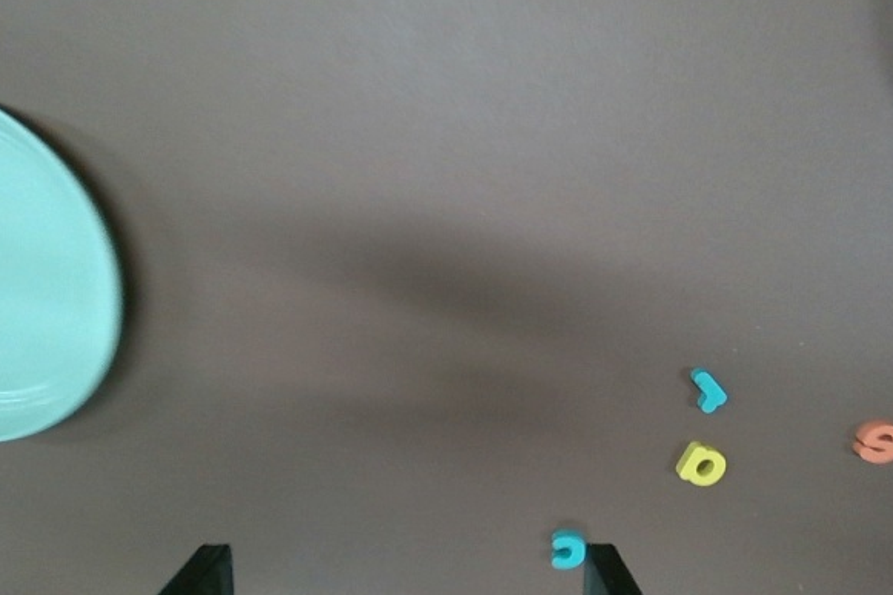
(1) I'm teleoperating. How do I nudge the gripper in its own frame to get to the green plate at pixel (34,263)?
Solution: 21.9 cm to the left / 8.5 cm up / 17.1 cm forward
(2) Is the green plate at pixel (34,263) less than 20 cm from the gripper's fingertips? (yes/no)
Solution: no
